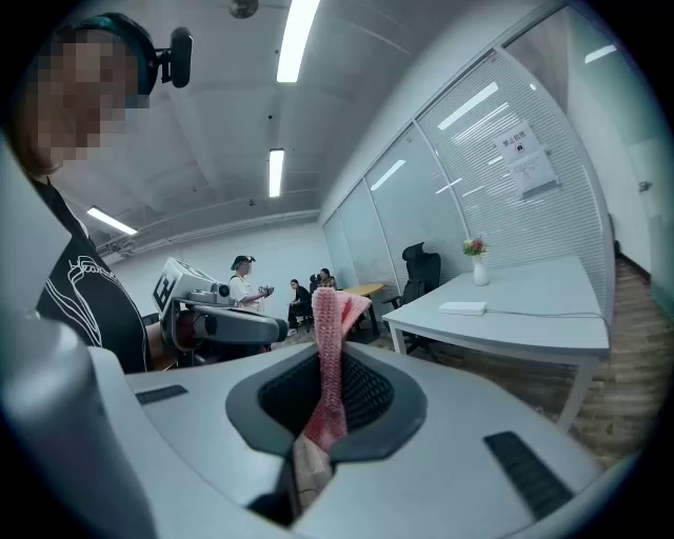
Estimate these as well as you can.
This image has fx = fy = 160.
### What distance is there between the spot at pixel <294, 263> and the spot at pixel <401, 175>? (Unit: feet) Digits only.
10.5

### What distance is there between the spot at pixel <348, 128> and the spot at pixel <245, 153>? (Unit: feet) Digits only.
6.5

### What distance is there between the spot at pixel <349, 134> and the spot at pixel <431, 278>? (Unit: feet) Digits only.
8.9

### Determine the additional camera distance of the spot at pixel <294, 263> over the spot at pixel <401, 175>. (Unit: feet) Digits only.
7.7

